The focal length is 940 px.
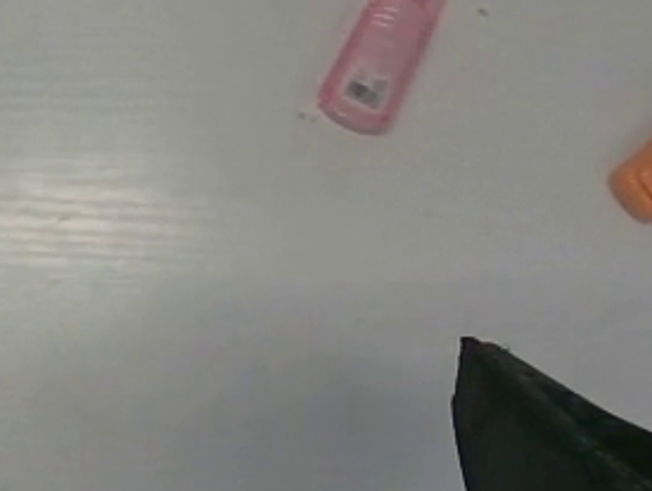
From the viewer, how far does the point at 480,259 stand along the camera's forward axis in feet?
1.143

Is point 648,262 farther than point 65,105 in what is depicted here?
Yes

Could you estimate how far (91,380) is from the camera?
1.058 feet

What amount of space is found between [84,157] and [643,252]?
0.209 metres

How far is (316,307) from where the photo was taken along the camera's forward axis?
33.7cm

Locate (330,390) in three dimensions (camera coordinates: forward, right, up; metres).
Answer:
(0.337, 0.001, -0.052)

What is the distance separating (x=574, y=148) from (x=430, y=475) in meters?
0.132

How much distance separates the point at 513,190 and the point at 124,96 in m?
0.146

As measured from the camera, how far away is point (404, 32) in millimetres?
335

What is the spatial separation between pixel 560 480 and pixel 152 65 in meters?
0.260

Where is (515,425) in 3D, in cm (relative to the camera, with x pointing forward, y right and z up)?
(11.8, 2.3, -2.2)

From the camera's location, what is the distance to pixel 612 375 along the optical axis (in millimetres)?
355

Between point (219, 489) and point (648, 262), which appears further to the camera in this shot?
point (648, 262)

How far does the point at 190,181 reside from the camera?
0.331 metres

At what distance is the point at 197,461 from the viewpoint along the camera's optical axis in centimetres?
32.8

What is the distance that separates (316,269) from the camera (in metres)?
0.338

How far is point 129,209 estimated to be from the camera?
0.327 m

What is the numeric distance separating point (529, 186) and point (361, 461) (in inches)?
4.65

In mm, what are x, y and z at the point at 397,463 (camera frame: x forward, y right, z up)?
(340, 25, -79)

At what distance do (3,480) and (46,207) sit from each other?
0.097 meters
